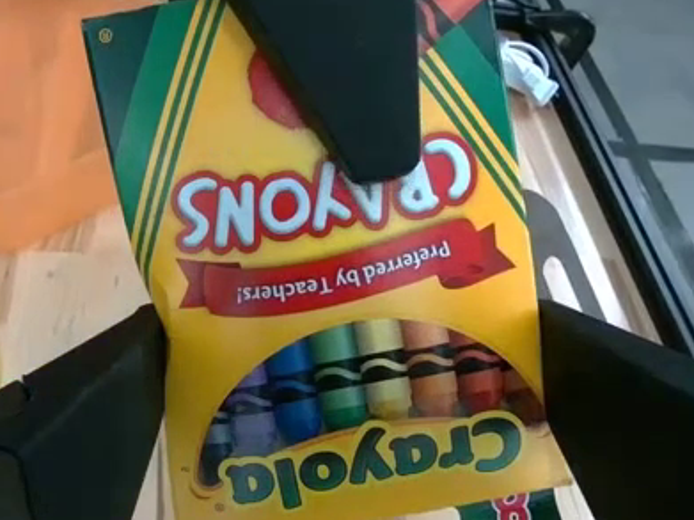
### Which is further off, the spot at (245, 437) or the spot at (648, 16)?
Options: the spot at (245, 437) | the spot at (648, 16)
the spot at (648, 16)

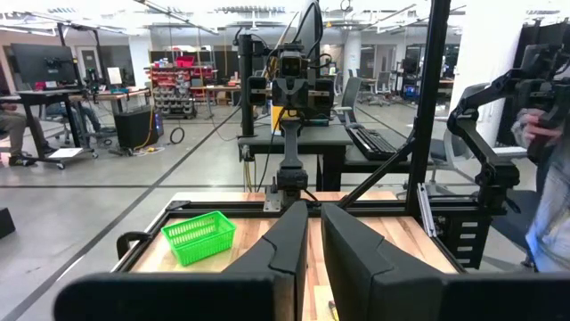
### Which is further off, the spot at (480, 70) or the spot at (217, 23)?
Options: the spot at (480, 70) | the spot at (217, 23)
the spot at (217, 23)

